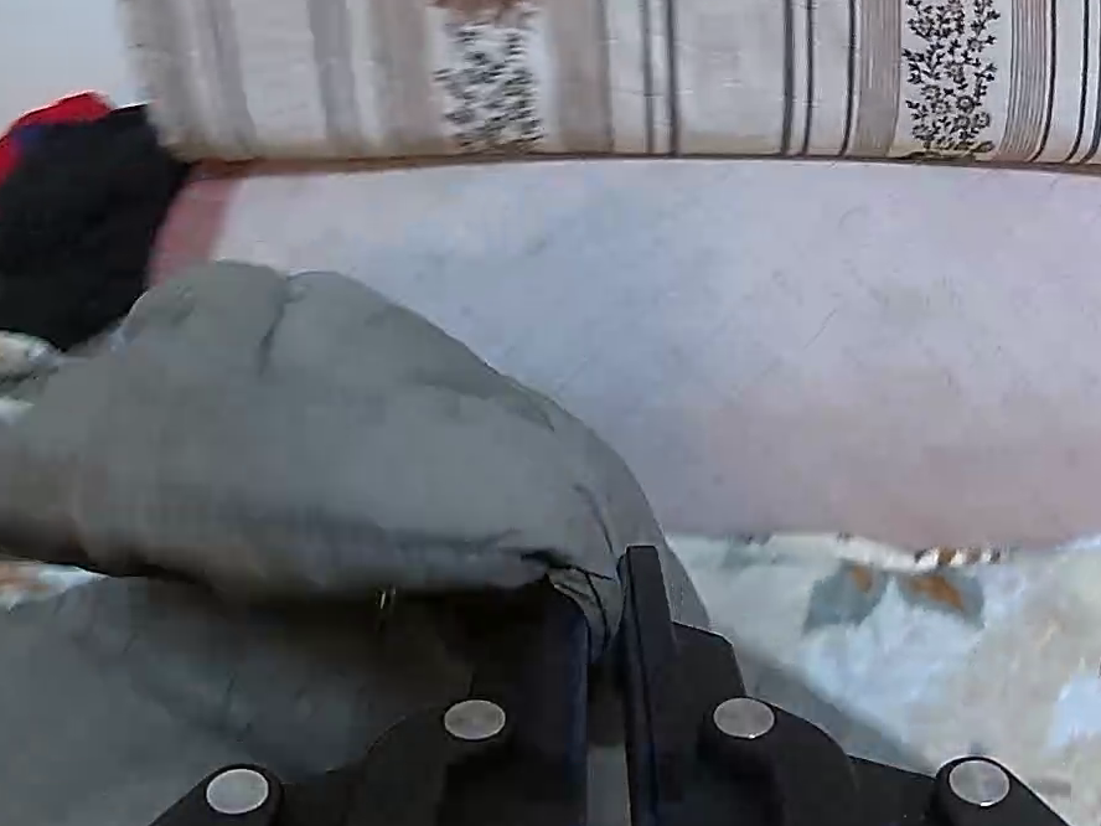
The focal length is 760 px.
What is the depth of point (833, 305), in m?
0.40
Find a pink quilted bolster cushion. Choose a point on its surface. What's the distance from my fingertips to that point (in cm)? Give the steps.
Where the fingertips would meet: pixel (597, 578), depth ≈ 12.9 cm
Pink quilted bolster cushion: pixel (903, 355), depth ≈ 39.4 cm
Forward = object depth − fingertip depth = 39.4 − 12.9 = 26.5 cm
Right of the fingertips ≈ 17.0 cm
Down from the fingertips ≈ -4.4 cm
Straight-line distance = √(forward² + right² + down²) = √(26.5² + 17.0² + (-4.4)²) = 31.8 cm
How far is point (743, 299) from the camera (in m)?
0.41
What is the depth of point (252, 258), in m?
0.46
